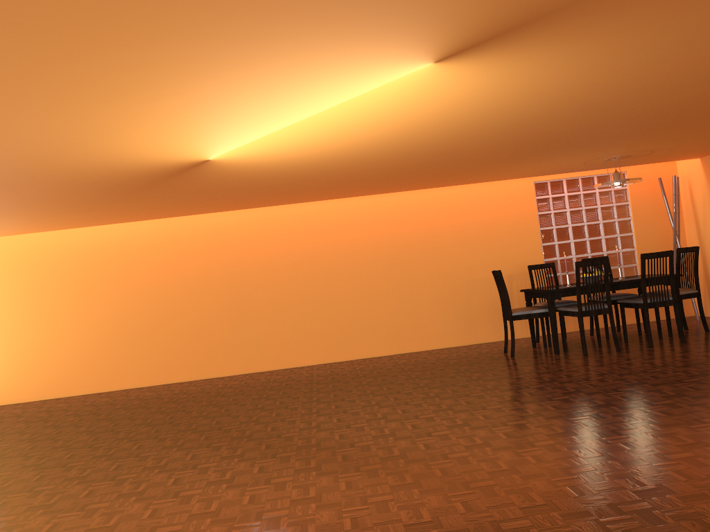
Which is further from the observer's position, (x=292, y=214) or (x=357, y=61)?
(x=292, y=214)

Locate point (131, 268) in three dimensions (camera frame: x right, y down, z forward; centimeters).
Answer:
(-239, 3, 658)

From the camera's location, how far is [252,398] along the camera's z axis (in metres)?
5.07

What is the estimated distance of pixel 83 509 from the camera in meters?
2.78

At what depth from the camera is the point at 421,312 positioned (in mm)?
6762

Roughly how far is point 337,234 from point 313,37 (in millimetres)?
4680

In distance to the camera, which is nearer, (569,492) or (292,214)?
(569,492)

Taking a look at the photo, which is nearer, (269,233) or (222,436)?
(222,436)

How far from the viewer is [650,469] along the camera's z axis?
2435mm

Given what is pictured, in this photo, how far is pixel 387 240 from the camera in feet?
22.2

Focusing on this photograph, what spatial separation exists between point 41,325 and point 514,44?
589 centimetres

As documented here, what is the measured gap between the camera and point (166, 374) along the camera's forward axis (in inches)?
259

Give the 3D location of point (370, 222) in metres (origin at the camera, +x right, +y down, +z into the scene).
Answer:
(0.17, -0.48, 6.75)

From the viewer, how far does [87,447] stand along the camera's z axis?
13.2 feet

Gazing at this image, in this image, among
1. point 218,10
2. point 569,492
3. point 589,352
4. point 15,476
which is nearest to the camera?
point 218,10

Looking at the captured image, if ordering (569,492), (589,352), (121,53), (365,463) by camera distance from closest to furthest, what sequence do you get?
(121,53), (569,492), (365,463), (589,352)

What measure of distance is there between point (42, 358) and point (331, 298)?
3.12 metres

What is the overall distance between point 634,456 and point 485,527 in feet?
2.97

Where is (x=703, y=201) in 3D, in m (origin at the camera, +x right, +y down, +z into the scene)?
(3.73, -0.69, 6.59)

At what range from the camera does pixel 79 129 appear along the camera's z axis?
2806 millimetres

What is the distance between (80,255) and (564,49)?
560 cm

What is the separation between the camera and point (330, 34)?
2.06 m

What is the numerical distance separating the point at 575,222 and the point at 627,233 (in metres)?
0.62
